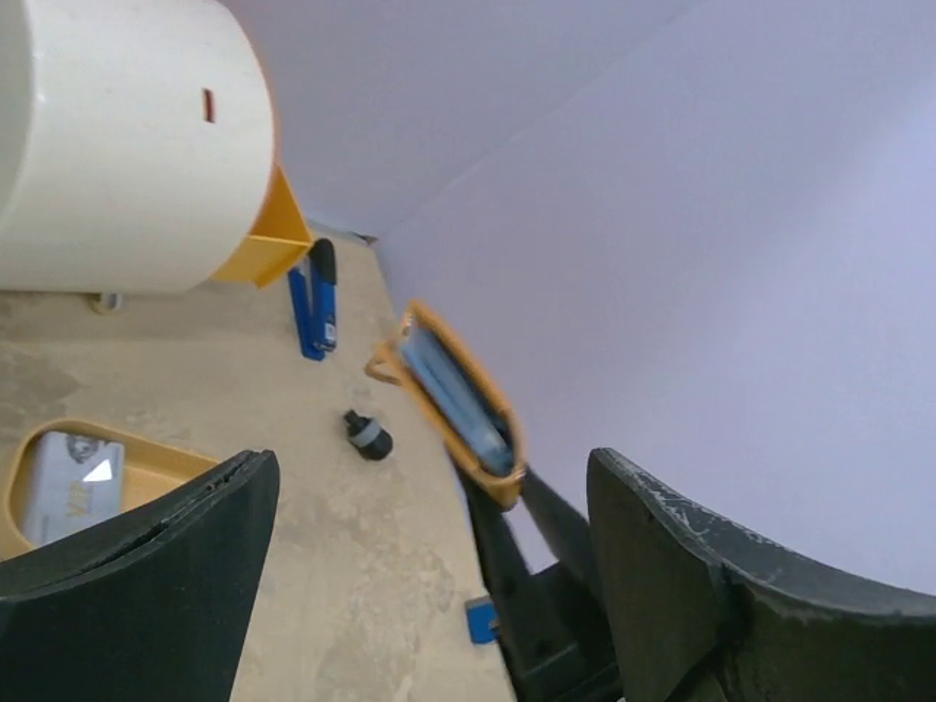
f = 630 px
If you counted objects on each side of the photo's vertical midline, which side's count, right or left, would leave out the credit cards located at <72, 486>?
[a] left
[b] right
[b] right
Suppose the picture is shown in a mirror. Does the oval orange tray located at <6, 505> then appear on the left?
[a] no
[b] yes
[a] no
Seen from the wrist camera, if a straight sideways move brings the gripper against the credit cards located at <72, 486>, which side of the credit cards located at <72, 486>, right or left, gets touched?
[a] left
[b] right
[b] right
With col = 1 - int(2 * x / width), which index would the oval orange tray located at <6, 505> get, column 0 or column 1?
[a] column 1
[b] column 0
[a] column 1
